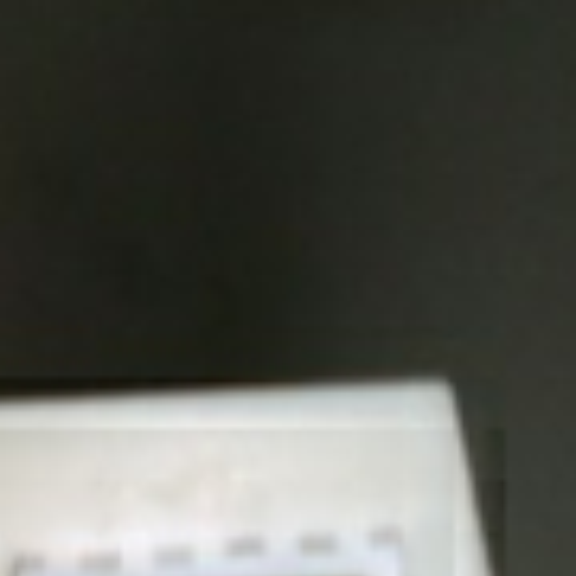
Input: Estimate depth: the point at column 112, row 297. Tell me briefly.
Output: Maybe 0.129 metres.
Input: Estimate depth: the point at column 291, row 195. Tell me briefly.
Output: Maybe 0.126 metres.
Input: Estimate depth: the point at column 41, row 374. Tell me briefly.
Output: Maybe 0.130 metres.
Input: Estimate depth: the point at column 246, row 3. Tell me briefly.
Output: Maybe 0.121 metres.
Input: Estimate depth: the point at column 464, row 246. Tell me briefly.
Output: Maybe 0.127 metres.
